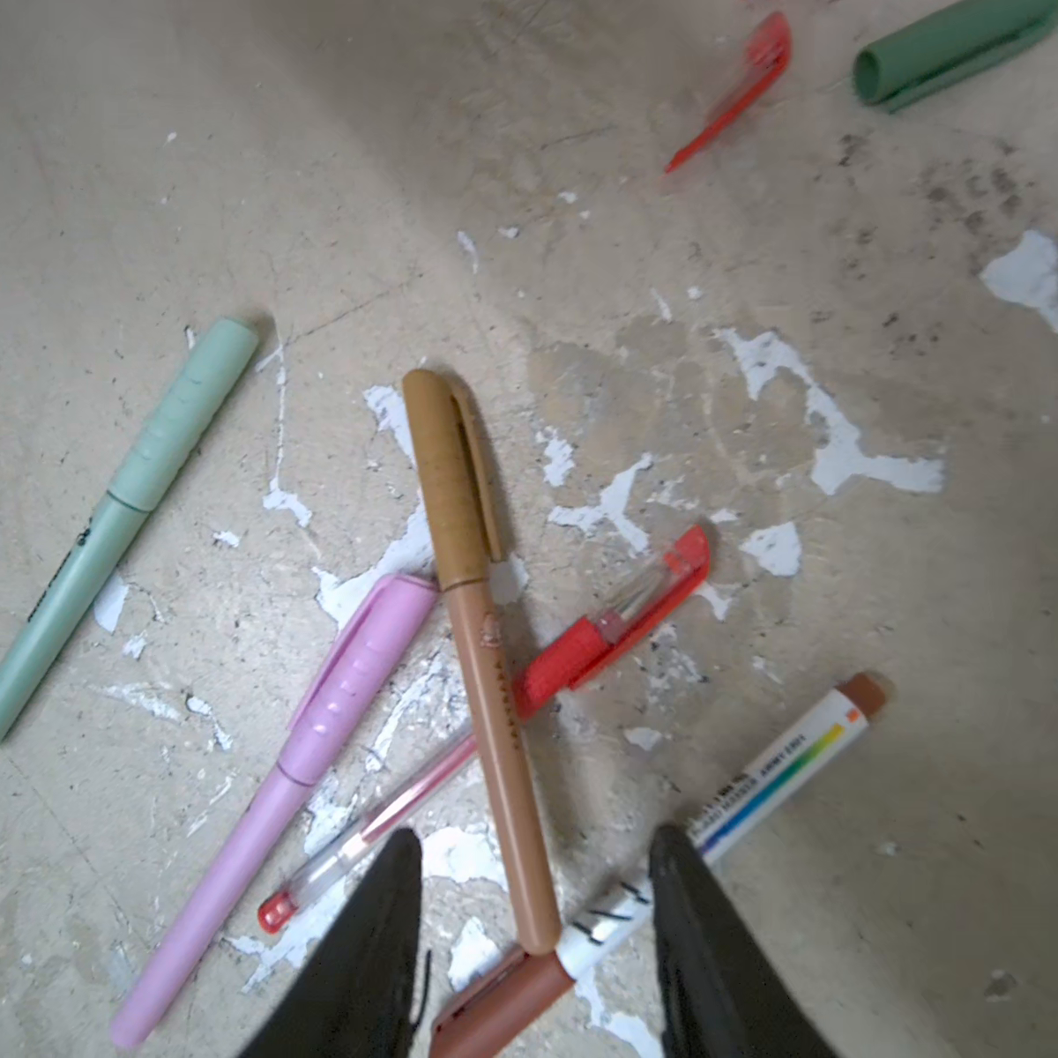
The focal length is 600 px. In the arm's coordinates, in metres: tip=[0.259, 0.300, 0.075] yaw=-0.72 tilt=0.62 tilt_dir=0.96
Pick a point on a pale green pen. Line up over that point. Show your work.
Pale green pen: pixel (117, 532)
Spot straight below the gripper: (550, 770)
Gap right in the picture ≈ -0.122 m
Gap up in the picture ≈ 0.059 m
Picture right, in the arm's axes = (cos(yaw), sin(yaw)) = (cos(-0.72), sin(-0.72)) = (0.752, -0.659)
Picture up, in the arm's axes = (-sin(yaw), cos(yaw)) = (0.659, 0.752)
Move = gap right × picture right + gap up × picture up = -0.122 × (0.752, -0.659) + 0.059 × (0.659, 0.752) = (-0.053, 0.125) m
New position = tip + move = (0.259, 0.300) + (-0.053, 0.125) = (0.206, 0.425) m
Length of the move = √((-0.053)² + 0.125²) = 0.136 m
Already lined up (within 0.02 m)? 0.136 ≥ 0.02, so no
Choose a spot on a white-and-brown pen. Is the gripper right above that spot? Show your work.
White-and-brown pen: pixel (775, 761)
Spot straight below the gripper: (550, 770)
Gap right in the picture ≈ 0.056 m
Gap up in the picture ≈ 0.006 m
Picture right, in the arm's axes = (cos(yaw), sin(yaw)) = (cos(-0.72), sin(-0.72)) = (0.752, -0.659)
Picture up, in the arm's axes = (-sin(yaw), cos(yaw)) = (0.659, 0.752)
Move = gap right × picture right + gap up × picture up = 0.056 × (0.752, -0.659) + 0.006 × (0.659, 0.752) = (0.046, -0.032) m
New position = tip + move = (0.259, 0.300) + (0.046, -0.032) = (0.305, 0.268) m
Length of the move = √(0.046² + (-0.032)²) = 0.056 m
Lined up (within 0.02 m)? 0.056 ≥ 0.02, so no
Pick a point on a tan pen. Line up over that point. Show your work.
Tan pen: pixel (480, 640)
Spot straight below the gripper: (550, 770)
Gap right in the picture ≈ -0.017 m
Gap up in the picture ≈ 0.033 m
Picture right, in the arm's axes = (cos(yaw), sin(yaw)) = (cos(-0.72), sin(-0.72)) = (0.752, -0.659)
Picture up, in the arm's axes = (-sin(yaw), cos(yaw)) = (0.659, 0.752)
Move = gap right × picture right + gap up × picture up = -0.017 × (0.752, -0.659) + 0.033 × (0.659, 0.752) = (0.009, 0.036) m
New position = tip + move = (0.259, 0.300) + (0.009, 0.036) = (0.268, 0.336) m
Length of the move = √(0.009² + 0.036²) = 0.037 m
Already lined up (within 0.02 m)? 0.037 ≥ 0.02, so no
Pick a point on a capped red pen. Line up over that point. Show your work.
Capped red pen: pixel (603, 632)
Spot straight below the gripper: (550, 770)
Gap right in the picture ≈ 0.014 m
Gap up in the picture ≈ 0.035 m
Picture right, in the arm's axes = (cos(yaw), sin(yaw)) = (cos(-0.72), sin(-0.72)) = (0.752, -0.659)
Picture up, in the arm's axes = (-sin(yaw), cos(yaw)) = (0.659, 0.752)
Move = gap right × picture right + gap up × picture up = 0.014 × (0.752, -0.659) + 0.035 × (0.659, 0.752) = (0.034, 0.017) m
New position = tip + move = (0.259, 0.300) + (0.034, 0.017) = (0.293, 0.317) m
Length of the move = √(0.034² + 0.017²) = 0.038 m
Already lined up (within 0.02 m)? 0.038 ≥ 0.02, so no
